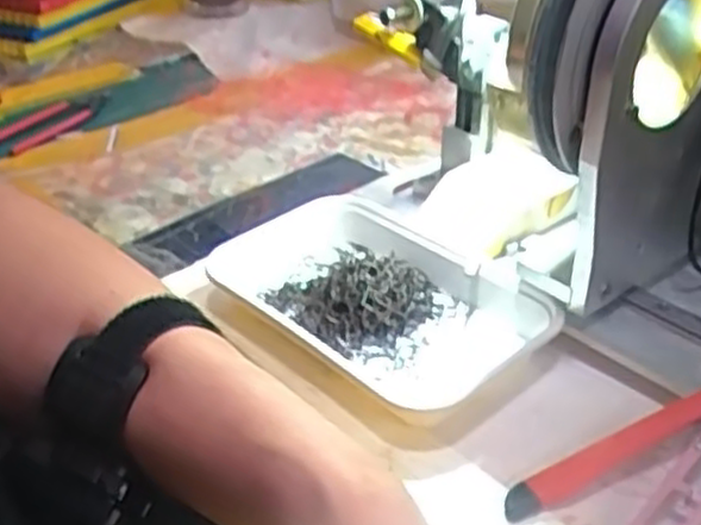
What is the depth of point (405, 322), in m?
0.424
